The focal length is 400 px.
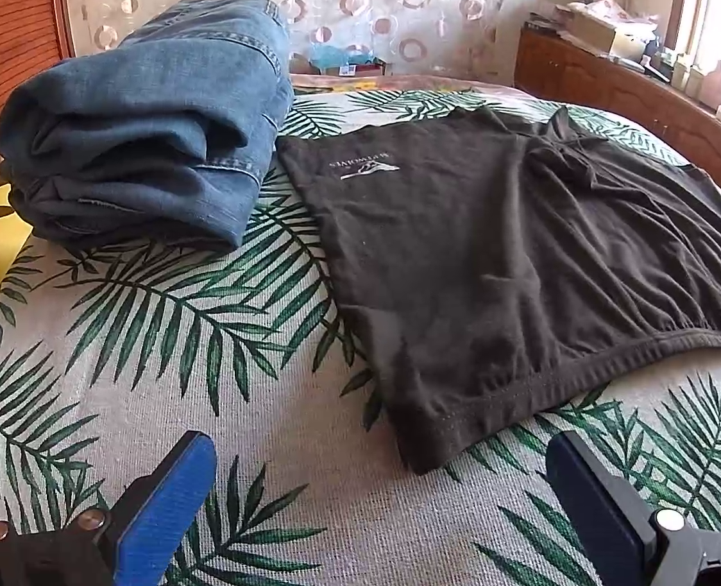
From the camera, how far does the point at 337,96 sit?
37.6 centimetres

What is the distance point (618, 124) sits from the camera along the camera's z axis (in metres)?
0.41

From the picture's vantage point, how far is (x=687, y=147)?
1.00 metres

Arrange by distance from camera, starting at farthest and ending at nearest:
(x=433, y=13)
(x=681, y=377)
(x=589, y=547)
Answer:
(x=433, y=13) → (x=681, y=377) → (x=589, y=547)

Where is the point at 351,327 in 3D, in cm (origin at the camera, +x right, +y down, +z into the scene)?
(-0.4, 1.3, 15.5)

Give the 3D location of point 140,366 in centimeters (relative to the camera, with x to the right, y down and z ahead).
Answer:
(-8.9, 2.7, 14.1)

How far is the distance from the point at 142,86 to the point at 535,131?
0.30m

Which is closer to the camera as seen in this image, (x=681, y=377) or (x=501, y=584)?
(x=501, y=584)

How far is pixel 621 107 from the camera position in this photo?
1273 mm

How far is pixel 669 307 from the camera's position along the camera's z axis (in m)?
0.15

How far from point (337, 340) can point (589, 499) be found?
0.346 feet

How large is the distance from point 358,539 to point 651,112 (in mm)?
1716

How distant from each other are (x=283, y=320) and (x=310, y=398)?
39mm

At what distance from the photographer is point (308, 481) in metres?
0.11

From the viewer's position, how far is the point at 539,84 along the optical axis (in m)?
1.75

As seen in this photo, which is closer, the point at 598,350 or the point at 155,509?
the point at 155,509

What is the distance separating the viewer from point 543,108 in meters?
0.40

